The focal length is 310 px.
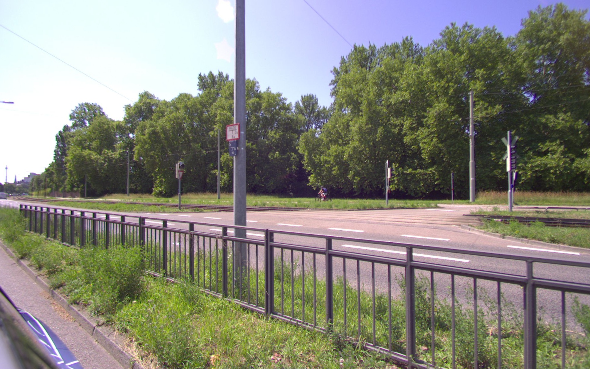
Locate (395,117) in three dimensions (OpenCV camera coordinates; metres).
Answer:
(14.70, -8.89, 42.78)

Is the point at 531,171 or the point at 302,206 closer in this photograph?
the point at 302,206

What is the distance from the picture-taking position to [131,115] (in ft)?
245

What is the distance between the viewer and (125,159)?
2820 inches

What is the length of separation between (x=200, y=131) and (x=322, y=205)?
150ft

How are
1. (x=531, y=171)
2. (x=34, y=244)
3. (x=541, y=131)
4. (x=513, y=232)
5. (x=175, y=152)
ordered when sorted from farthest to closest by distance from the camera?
(x=175, y=152) → (x=541, y=131) → (x=531, y=171) → (x=513, y=232) → (x=34, y=244)

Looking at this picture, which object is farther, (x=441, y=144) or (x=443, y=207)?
(x=441, y=144)

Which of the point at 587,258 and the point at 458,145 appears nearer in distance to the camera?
the point at 587,258

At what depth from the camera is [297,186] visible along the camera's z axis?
61262mm

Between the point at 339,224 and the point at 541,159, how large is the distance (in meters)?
29.7

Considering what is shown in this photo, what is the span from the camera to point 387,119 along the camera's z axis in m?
43.4

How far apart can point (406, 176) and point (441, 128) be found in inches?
274

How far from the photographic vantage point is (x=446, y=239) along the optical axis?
9569 mm

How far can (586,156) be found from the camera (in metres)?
32.1

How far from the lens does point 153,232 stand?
11.4 meters

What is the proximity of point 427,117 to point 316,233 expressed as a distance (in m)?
31.4

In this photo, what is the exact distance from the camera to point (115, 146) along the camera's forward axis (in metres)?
73.0

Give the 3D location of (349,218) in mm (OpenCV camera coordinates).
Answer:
(3133, 1781, 16195)

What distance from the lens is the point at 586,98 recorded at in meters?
32.4

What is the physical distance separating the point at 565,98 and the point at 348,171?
86.3 ft

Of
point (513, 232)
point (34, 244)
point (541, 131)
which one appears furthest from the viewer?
point (541, 131)

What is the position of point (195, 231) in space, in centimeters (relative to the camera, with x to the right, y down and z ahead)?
(-363, 178, 1174)

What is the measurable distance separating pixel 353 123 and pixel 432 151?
12.1m
